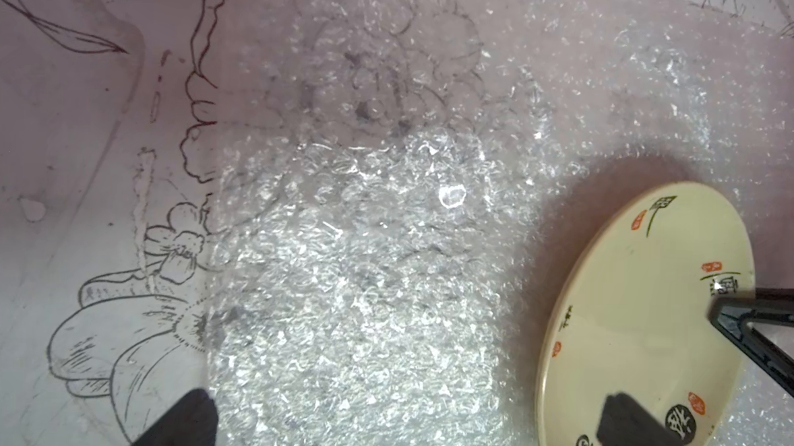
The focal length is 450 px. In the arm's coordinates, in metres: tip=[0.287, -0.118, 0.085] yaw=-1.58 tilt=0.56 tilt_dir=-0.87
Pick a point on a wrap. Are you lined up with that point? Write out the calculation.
Wrap: at (382, 255)
Where the gripper would land: (326, 288)
Error right in the image ≈ 0.021 m
Error up in the image ≈ 0.009 m
Image right, in the arm's axes = (cos(yaw), sin(yaw)) = (cos(-1.58), sin(-1.58)) = (-0.009, -1.000)
Image up, in the arm's axes = (-sin(yaw), cos(yaw)) = (1.000, -0.009)
Move = error right × image right + error up × image up = 0.021 × (-0.009, -1.000) + 0.009 × (1.000, -0.009) = (0.009, -0.021) m
New position = tip + move = (0.287, -0.118) + (0.009, -0.021) = (0.296, -0.139) m
Distance to move = √(0.009² + (-0.021)²) = 0.023 m
Lined up (within 0.02 m)? 0.023 ≥ 0.02, so no
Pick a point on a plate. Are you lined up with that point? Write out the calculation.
Plate: at (641, 325)
Where the gripper would land: (326, 288)
Error right in the image ≈ 0.160 m
Error up in the image ≈ -0.044 m
Image right, in the arm's axes = (cos(yaw), sin(yaw)) = (cos(-1.58), sin(-1.58)) = (-0.009, -1.000)
Image up, in the arm's axes = (-sin(yaw), cos(yaw)) = (1.000, -0.009)
Move = error right × image right + error up × image up = 0.160 × (-0.009, -1.000) + (-0.044) × (1.000, -0.009) = (-0.045, -0.160) m
New position = tip + move = (0.287, -0.118) + (-0.045, -0.160) = (0.242, -0.278) m
Distance to move = √((-0.045)² + (-0.160)²) = 0.166 m
Lined up (within 0.02 m)? 0.166 ≥ 0.02, so no
